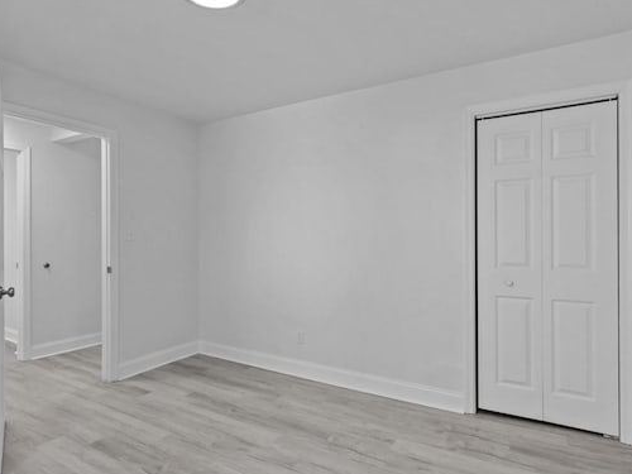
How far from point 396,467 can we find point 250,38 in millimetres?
2676

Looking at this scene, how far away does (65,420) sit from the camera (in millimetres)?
2750

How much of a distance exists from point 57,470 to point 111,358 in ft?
4.70

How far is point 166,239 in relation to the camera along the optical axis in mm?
4088

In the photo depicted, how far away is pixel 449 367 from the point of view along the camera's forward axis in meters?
3.15

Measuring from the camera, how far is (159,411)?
2.95 m

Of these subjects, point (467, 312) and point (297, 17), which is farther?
point (467, 312)

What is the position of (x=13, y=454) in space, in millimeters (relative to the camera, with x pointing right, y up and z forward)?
(-1758, -1263, 2279)

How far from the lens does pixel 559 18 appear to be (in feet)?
8.04

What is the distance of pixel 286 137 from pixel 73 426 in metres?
2.88

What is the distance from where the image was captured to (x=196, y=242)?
176 inches

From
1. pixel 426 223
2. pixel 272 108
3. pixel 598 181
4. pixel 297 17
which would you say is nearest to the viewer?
pixel 297 17

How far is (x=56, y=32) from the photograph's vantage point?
2.39m

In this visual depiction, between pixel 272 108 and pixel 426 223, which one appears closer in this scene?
pixel 426 223

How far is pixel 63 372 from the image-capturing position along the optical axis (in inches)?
147

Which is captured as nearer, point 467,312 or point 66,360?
point 467,312

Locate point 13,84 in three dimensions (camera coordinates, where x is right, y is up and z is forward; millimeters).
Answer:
(-2155, 1088, 2789)

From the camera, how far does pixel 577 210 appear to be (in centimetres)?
280

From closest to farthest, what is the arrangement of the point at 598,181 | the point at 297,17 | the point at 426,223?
the point at 297,17 → the point at 598,181 → the point at 426,223

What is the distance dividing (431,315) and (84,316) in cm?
391

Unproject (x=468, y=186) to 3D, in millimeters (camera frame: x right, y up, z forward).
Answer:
(1090, 365, 3067)

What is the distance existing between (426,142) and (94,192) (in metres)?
3.86

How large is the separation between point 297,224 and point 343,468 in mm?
2123
